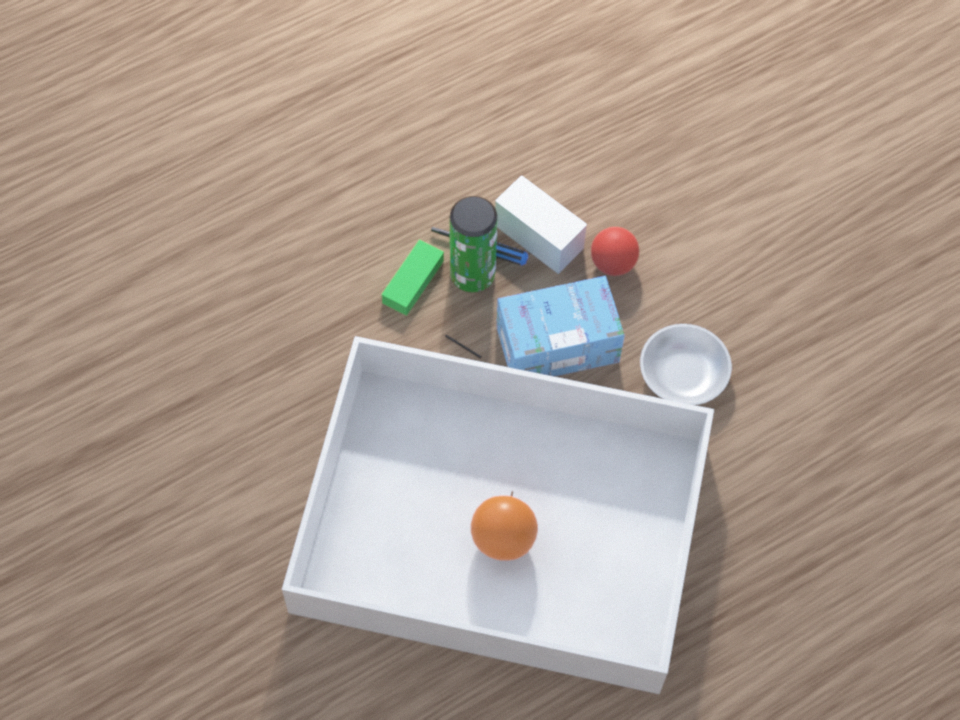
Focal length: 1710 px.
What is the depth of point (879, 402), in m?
1.934
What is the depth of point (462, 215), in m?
1.883
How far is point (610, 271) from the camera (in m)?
1.973
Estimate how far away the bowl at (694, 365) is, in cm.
191.7
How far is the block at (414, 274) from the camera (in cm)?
208.5
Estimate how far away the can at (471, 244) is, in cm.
190.0
